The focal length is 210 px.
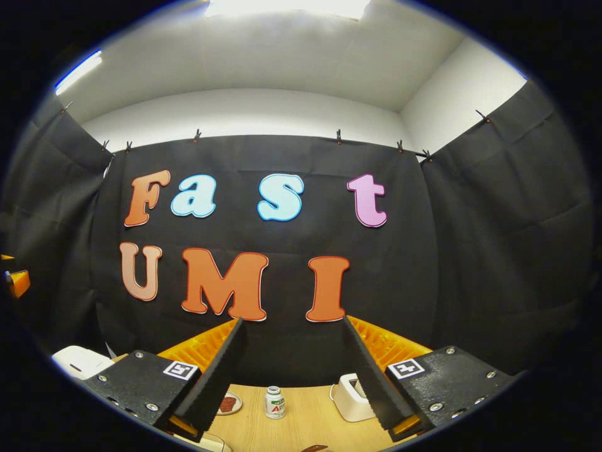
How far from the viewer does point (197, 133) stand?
94.0 centimetres

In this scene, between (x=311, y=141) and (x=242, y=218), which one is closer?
(x=242, y=218)

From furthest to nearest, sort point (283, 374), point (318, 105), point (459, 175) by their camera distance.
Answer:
point (318, 105) > point (459, 175) > point (283, 374)

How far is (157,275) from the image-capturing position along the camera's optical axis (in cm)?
71.0

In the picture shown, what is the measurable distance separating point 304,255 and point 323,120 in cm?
153.8

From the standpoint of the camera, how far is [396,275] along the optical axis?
77.8 cm

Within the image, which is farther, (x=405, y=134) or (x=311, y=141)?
(x=405, y=134)

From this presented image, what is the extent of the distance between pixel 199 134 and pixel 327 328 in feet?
4.281

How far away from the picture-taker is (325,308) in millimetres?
732

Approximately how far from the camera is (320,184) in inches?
34.45

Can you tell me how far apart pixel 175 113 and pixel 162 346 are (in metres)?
2.141

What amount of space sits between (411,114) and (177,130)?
8.106 feet

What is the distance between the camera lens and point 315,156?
0.928 m

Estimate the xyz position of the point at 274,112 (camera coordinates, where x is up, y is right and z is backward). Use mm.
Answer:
(1211, -232, -1581)

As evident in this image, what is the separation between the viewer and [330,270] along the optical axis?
0.774 m

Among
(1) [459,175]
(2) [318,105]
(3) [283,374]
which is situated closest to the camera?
(3) [283,374]

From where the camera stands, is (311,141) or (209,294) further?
(311,141)

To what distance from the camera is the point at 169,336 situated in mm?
644

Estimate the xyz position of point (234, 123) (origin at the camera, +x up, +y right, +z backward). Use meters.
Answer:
(1.022, -0.568, -1.467)

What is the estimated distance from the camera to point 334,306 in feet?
2.416

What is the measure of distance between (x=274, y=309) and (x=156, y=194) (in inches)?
33.40

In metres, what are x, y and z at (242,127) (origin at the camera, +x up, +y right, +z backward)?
(0.967, -0.494, -1.474)

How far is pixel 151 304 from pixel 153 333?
0.185 meters
